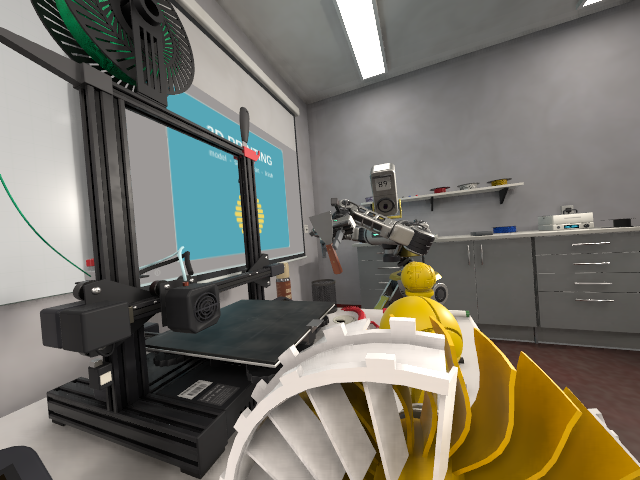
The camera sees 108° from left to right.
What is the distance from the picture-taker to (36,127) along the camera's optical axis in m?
0.836

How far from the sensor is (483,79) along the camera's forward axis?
239.9cm

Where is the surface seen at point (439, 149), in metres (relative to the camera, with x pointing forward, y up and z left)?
(2.576, 1.002, -1.323)

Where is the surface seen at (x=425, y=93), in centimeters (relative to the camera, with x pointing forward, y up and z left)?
(260.5, 164.1, -118.2)

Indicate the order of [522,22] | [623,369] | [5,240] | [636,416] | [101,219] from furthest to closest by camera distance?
1. [522,22]
2. [623,369]
3. [636,416]
4. [5,240]
5. [101,219]

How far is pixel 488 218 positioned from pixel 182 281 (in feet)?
9.443

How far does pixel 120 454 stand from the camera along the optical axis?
0.284 m

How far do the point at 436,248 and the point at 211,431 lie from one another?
85.82 inches

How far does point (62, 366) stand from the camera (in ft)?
2.850

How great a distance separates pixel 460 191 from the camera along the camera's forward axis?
230.9 centimetres

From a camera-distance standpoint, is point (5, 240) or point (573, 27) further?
point (573, 27)

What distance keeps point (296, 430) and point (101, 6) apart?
0.535 meters

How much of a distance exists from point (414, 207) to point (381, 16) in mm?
1770

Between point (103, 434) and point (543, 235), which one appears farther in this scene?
point (543, 235)

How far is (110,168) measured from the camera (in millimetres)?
299

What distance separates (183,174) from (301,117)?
2126 mm

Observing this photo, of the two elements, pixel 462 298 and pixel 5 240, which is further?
pixel 462 298

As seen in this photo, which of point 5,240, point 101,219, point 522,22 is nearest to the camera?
point 101,219

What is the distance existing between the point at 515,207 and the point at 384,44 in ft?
6.763

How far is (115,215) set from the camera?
30.1 cm

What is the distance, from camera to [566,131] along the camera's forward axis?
2.174 meters

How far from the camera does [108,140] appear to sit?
299mm

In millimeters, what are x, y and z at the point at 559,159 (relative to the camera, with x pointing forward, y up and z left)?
(2201, 762, -2266)
